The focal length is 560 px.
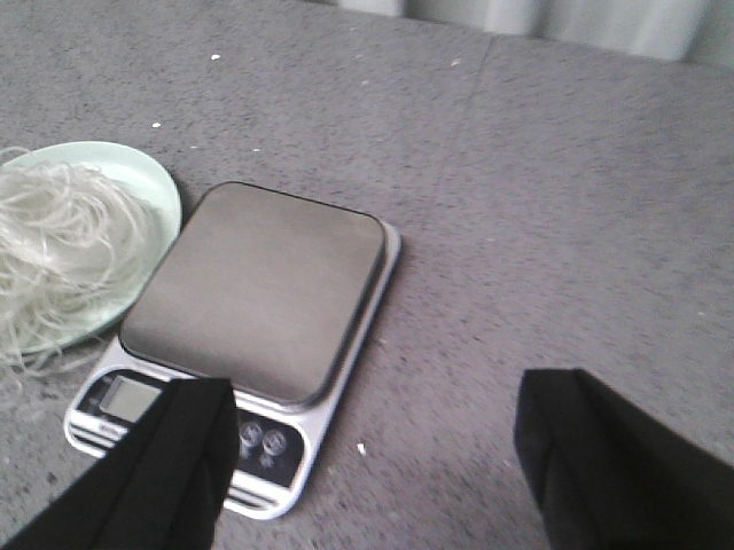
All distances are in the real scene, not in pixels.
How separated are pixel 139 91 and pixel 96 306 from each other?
249 mm

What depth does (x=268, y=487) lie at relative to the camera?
31.2 centimetres

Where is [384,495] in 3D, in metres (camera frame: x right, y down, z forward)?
(0.012, 0.133, 0.323)

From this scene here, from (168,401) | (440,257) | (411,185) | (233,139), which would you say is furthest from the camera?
(233,139)

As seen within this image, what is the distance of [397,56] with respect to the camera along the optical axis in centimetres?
54.4

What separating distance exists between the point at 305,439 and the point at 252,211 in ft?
0.532

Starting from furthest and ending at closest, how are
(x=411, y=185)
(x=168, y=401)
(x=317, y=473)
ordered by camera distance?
(x=411, y=185)
(x=317, y=473)
(x=168, y=401)

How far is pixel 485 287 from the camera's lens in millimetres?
396

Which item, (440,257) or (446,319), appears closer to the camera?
(446,319)

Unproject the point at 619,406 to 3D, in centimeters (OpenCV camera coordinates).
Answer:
(3.9, 2.2, 8.6)

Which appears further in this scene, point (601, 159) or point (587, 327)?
point (601, 159)

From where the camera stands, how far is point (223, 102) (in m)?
0.521

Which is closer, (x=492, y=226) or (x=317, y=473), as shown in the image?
(x=317, y=473)

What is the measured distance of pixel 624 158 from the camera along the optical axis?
0.457 meters

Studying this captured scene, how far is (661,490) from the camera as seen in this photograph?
2.80 inches

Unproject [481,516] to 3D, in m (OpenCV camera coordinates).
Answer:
(0.065, 0.141, 0.315)

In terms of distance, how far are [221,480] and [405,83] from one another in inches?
18.83

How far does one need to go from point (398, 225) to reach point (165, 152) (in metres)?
0.215

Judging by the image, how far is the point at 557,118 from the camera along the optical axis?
485 mm

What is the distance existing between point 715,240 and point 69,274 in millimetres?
443

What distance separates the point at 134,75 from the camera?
54.7 centimetres

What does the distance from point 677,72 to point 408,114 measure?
0.803ft

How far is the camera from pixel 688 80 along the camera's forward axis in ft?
1.653
